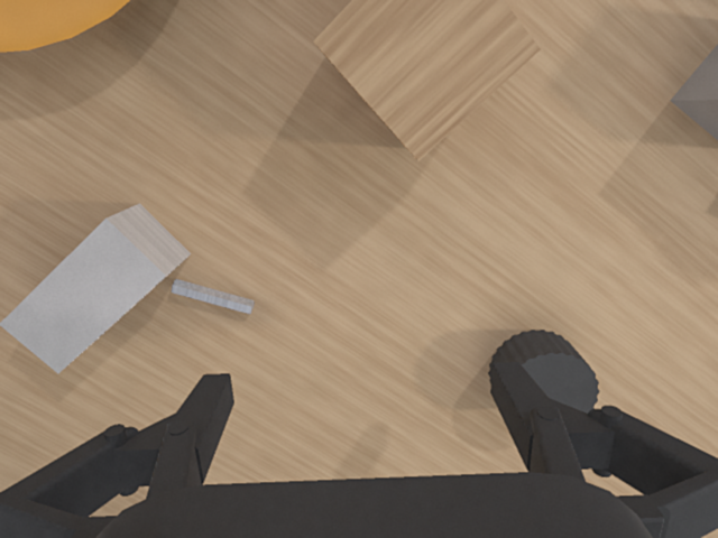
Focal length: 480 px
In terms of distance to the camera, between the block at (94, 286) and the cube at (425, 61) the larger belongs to the block.
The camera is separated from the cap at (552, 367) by 6.9 inches.
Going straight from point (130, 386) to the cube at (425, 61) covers 6.8 inches.
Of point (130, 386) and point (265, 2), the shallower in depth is point (265, 2).
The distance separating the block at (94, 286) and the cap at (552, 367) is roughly 6.4 inches.
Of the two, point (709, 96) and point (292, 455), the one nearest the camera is point (709, 96).
